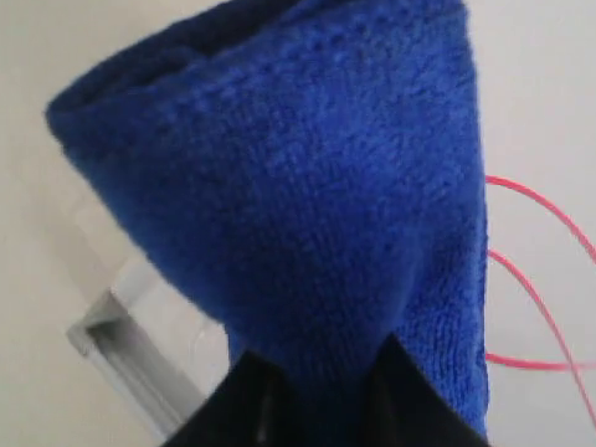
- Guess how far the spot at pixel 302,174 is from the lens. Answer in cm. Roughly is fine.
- about 9 centimeters
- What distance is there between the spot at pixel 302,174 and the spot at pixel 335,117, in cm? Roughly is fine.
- about 1 centimeter
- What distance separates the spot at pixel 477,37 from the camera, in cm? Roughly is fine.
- about 24 centimeters
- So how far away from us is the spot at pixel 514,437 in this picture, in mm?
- about 208 millimeters
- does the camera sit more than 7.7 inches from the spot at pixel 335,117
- nope
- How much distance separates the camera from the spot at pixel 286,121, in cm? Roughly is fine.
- about 8 centimeters
